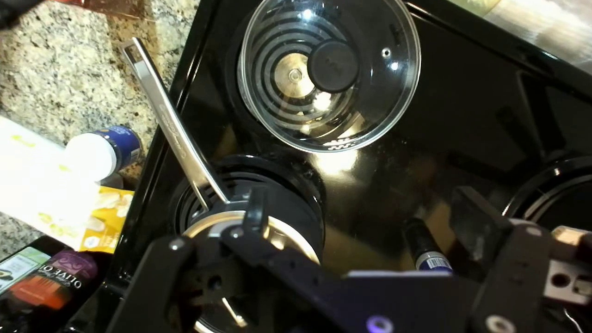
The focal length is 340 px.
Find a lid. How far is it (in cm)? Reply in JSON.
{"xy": [329, 60], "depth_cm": 33.7}
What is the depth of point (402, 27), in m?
0.381
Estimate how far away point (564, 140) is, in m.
0.429
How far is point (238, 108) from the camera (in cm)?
45.1
